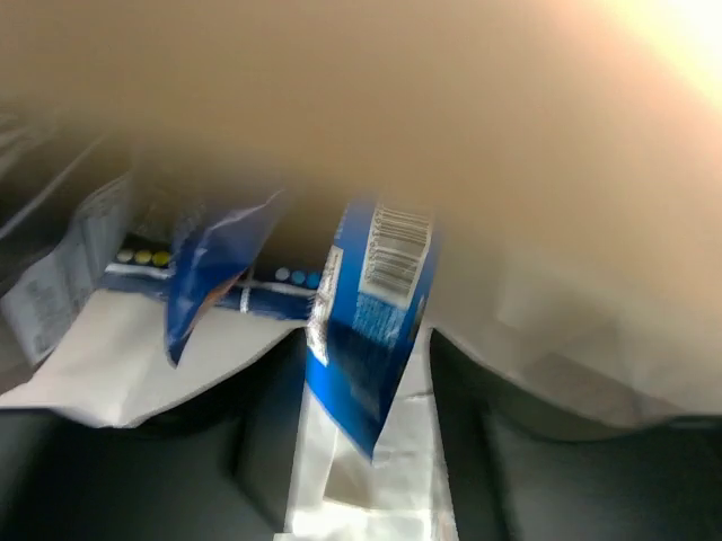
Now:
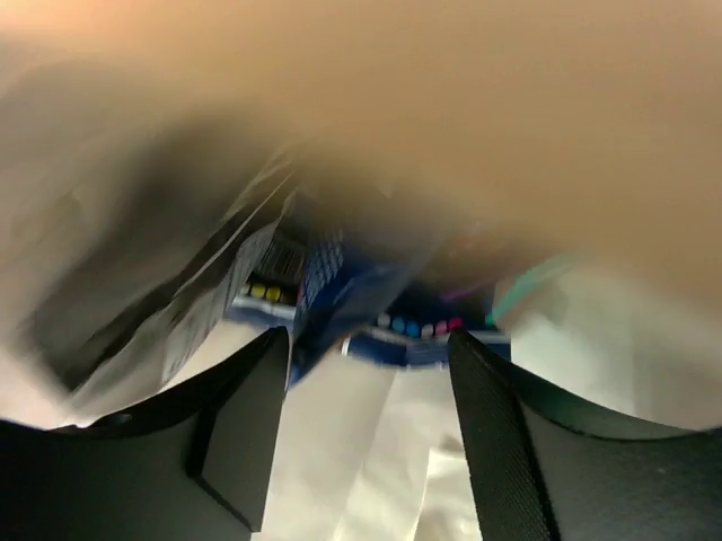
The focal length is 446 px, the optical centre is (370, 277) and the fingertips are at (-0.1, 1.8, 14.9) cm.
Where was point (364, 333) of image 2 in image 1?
[263, 288]
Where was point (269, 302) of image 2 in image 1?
[156, 268]
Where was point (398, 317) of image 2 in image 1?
[298, 271]
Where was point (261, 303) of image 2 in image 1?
[147, 269]
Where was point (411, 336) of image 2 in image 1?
[311, 287]
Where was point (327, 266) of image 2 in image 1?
[191, 216]
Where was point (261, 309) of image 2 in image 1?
[149, 275]
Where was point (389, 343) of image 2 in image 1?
[289, 295]
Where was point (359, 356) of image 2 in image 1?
[260, 313]
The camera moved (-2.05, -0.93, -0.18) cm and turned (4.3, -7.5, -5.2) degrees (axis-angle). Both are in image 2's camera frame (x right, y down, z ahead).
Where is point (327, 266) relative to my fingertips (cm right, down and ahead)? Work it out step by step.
In image 1: (191, 216)
Lens distortion: small
Without the rotation = (191, 216) rotated by (-4.3, 7.5, 5.2) degrees = (261, 239)
Disparity in x = 261 - 327 = -66 px
Pixels from centre = 261 - 370 = -109 px
Depth = (focal length * move right - pixels from centre * move ahead) / disparity = (446 * (-2.05) - (-109) * (-0.18)) / (-66) = (-914.3 - 19.62) / (-66) = -933.92 / (-66) = 14.2 cm
Right of the camera = (x - centre x) * depth / focal length = (327 - 370) * 14.2 / 446 = -1.4 cm
Down from the camera = (y - centre y) * depth / focal length = (266 - 277) * 14.2 / 446 = -0.4 cm
Offset = (right, down, depth) - fingertips = (-1.4, -0.4, 14.2) - (-0.1, 1.8, 14.9) = (-1.3, -2.2, -0.7) cm
Between the fingers? no
